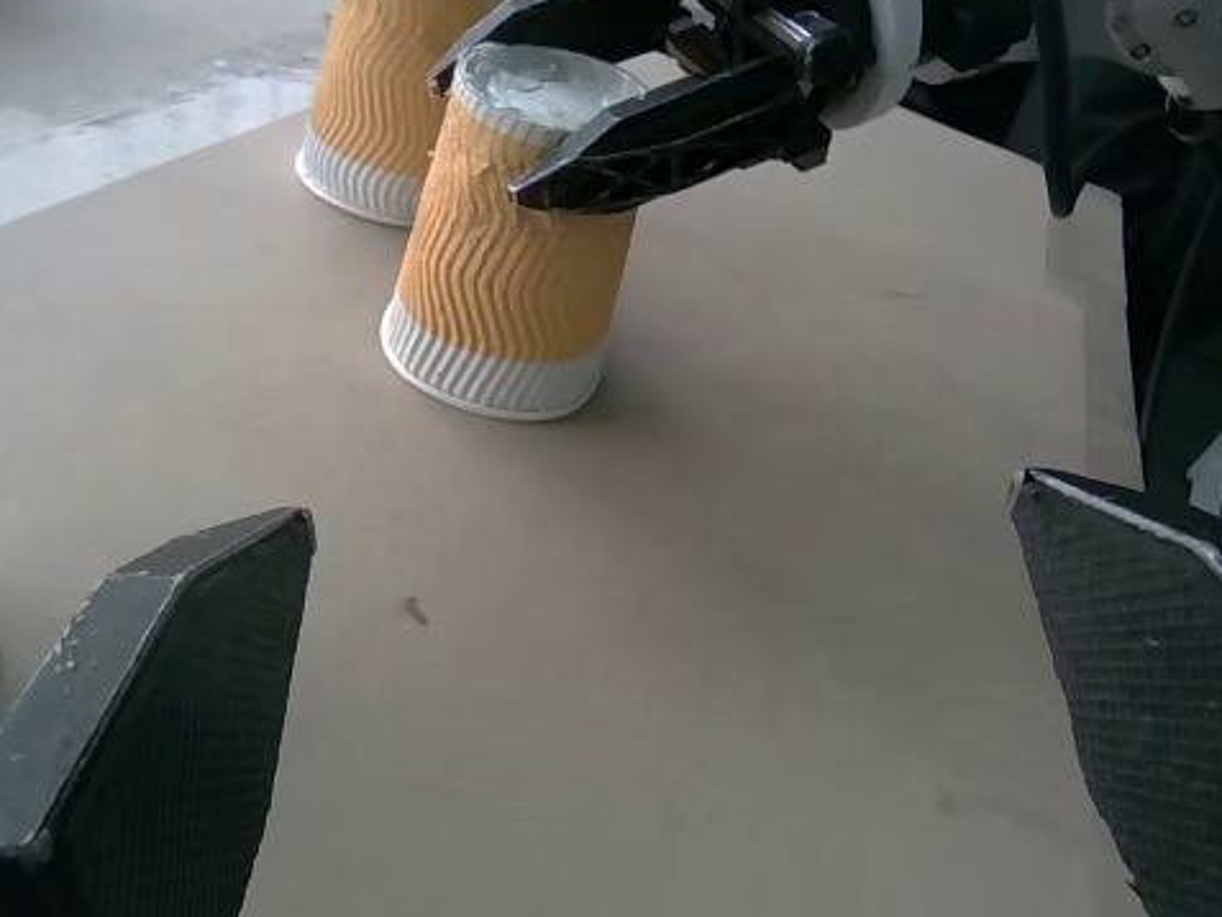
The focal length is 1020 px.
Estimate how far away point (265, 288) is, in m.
0.309
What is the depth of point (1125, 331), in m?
0.472
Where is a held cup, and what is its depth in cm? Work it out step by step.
Position in the image: (511, 234)
Opposite edges: (475, 413), (565, 53)
Apparent span = sqrt((565 - 475)^2 + (413 - 53)^2) = 371 px
Actual span ≈ 10.2 cm
Depth = focal length * actual span / apparent span = 1020 * 10.2 / 371 = 28.0 cm
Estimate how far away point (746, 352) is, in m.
0.360
